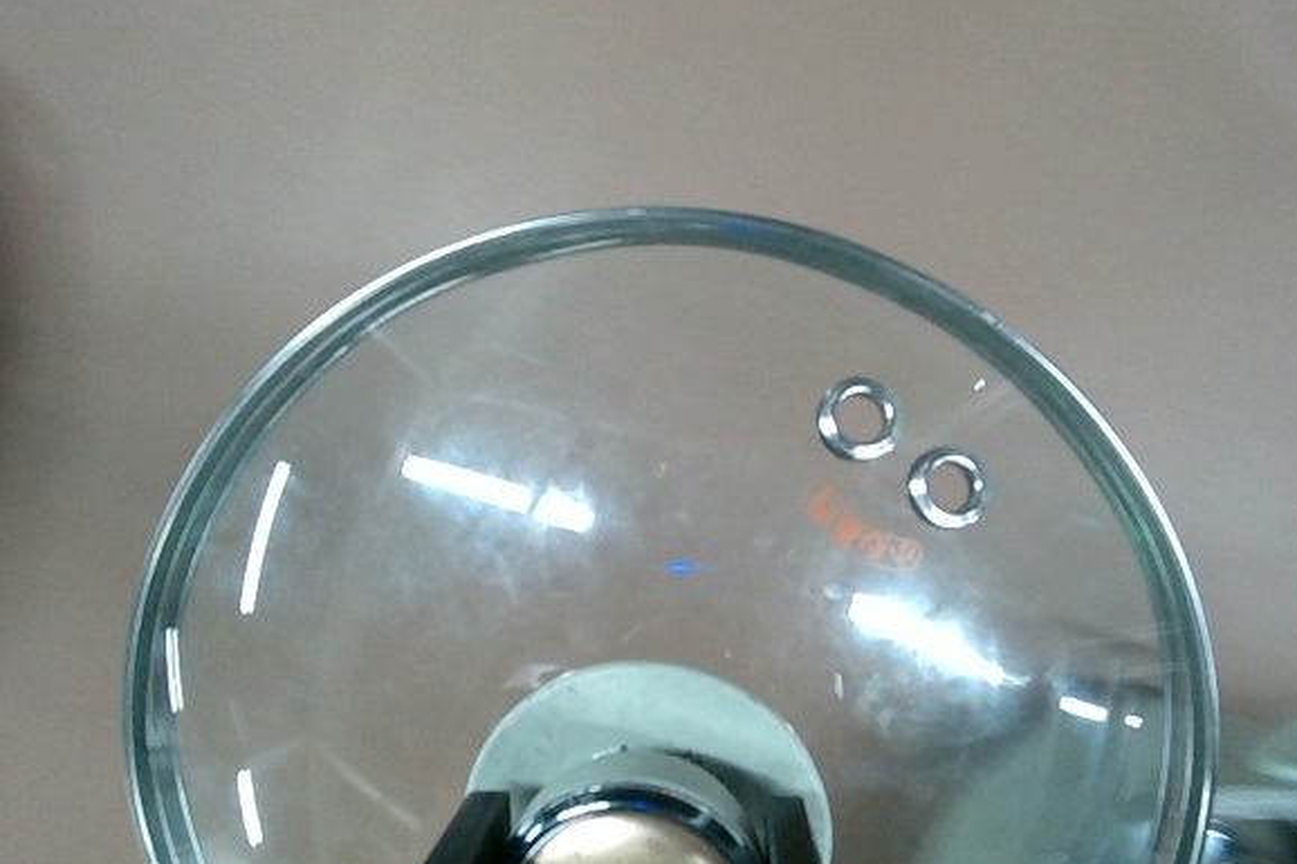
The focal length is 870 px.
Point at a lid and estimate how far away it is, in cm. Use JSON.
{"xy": [719, 463], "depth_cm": 21.6}
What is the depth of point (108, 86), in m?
0.506
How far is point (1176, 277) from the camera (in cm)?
47.1
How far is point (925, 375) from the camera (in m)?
0.202
